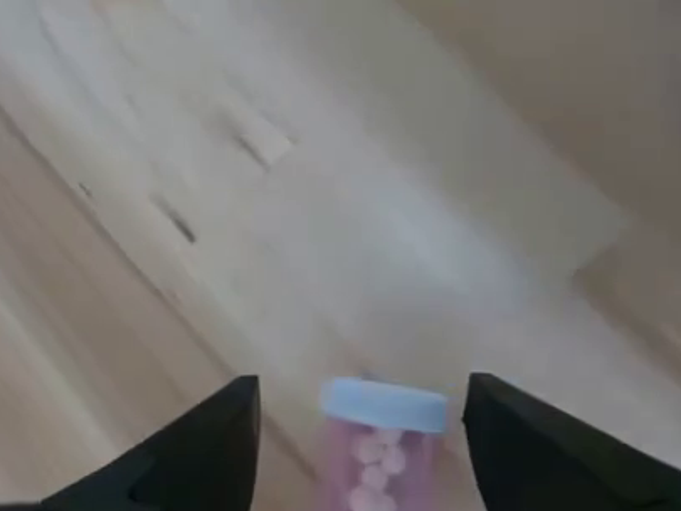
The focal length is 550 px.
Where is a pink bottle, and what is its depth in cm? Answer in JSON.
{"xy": [384, 417], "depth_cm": 12.4}
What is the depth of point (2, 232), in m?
0.148
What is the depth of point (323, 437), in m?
0.131
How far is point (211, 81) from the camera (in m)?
0.145
